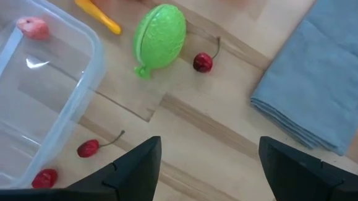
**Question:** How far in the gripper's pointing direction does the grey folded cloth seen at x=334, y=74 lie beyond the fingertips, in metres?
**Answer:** approximately 0.151 metres

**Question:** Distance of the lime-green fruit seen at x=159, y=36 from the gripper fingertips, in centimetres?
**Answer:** approximately 14.2 centimetres

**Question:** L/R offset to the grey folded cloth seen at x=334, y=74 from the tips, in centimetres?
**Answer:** right 15.7 centimetres

